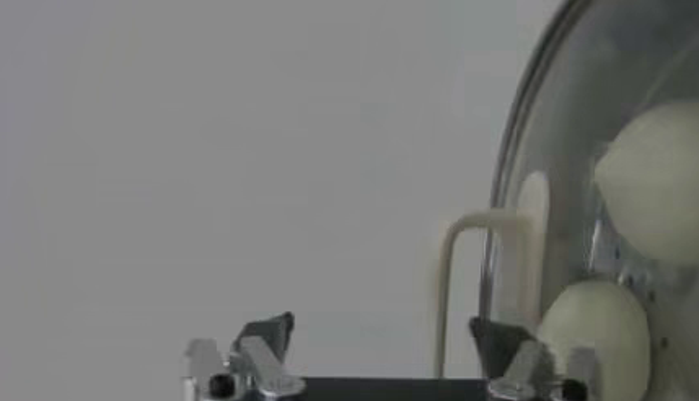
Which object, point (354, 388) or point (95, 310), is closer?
point (354, 388)

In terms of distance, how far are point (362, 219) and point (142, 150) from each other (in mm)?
238

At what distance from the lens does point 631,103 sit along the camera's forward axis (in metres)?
0.27

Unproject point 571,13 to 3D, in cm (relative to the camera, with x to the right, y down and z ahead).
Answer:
(10.5, -8.8, 24.9)

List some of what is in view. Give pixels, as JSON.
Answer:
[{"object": "glass lid", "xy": [654, 106]}]

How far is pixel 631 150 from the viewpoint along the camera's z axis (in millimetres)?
246

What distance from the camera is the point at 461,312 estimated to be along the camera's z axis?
55.8cm

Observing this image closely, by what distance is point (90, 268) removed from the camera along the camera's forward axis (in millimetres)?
555

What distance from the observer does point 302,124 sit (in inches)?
21.74

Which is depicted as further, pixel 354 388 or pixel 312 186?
pixel 312 186

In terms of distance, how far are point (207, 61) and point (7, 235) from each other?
0.898 ft

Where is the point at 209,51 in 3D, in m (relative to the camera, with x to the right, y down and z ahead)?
(-0.145, -0.154, 0.557)

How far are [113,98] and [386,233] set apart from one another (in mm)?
317

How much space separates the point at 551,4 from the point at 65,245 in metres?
0.57

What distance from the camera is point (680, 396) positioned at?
0.814 feet

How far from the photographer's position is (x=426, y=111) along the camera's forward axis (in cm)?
55.2

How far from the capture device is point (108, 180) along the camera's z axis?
1.828 ft
